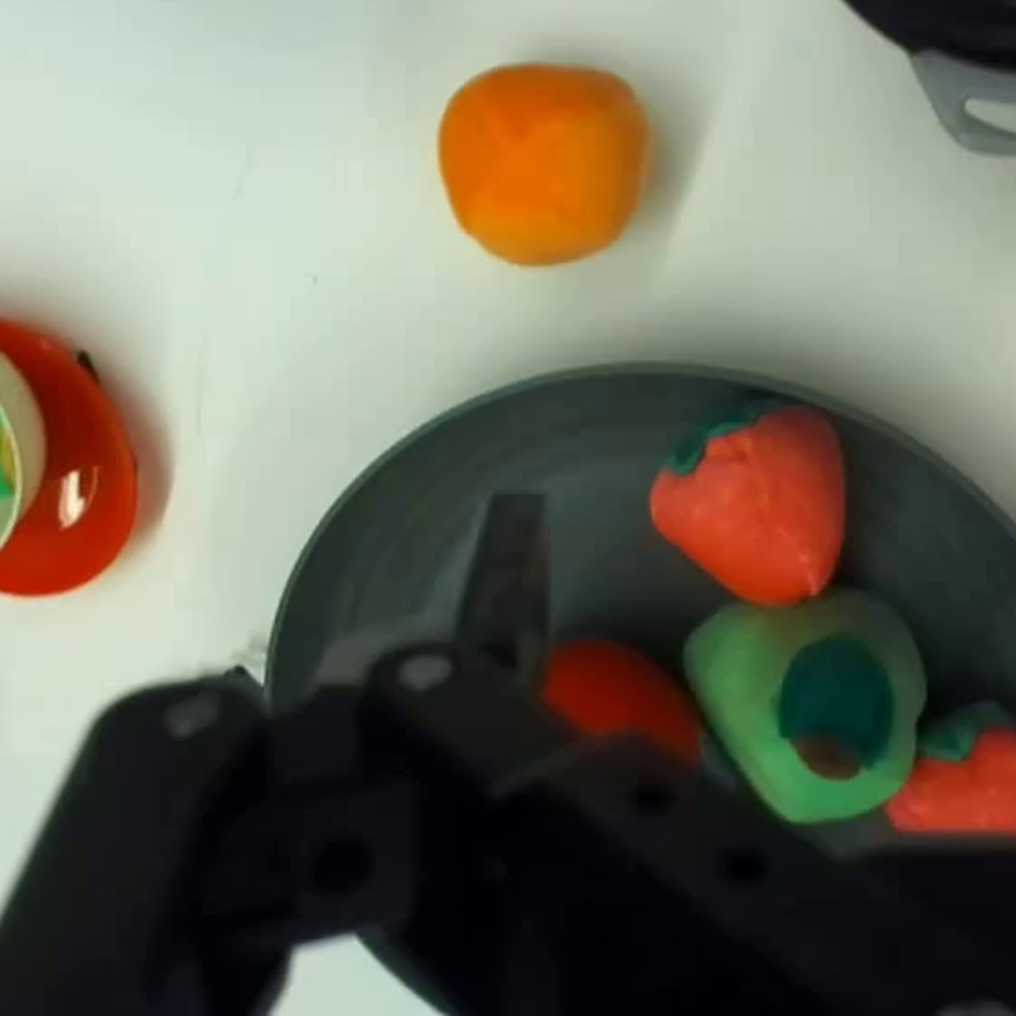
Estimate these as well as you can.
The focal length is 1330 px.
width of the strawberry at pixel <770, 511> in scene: 4.8 centimetres
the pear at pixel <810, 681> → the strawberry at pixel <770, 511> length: 4.4 centimetres
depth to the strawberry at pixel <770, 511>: 34.7 centimetres
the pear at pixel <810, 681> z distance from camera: 33.4 centimetres
